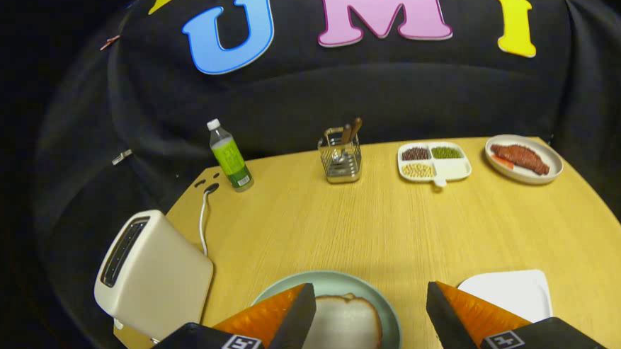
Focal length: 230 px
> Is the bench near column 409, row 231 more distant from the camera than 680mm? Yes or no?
no
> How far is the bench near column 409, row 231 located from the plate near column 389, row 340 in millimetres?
204mm
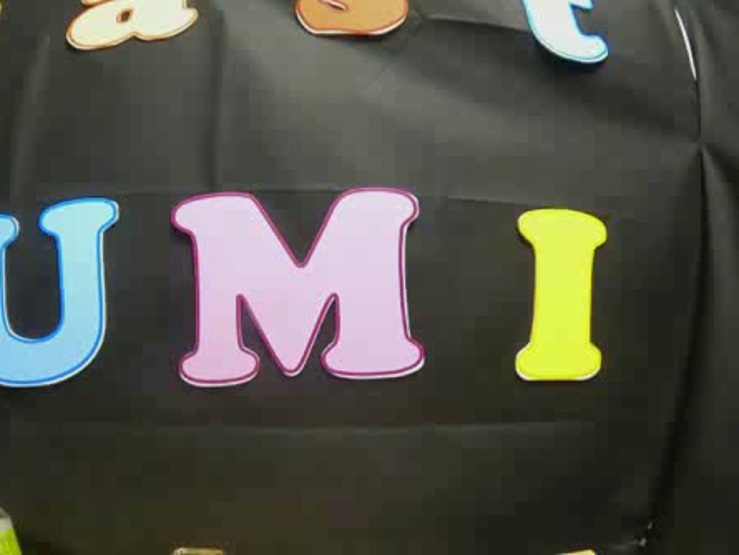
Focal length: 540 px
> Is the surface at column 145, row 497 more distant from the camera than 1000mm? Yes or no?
no
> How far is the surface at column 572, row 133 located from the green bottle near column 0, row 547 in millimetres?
1139mm
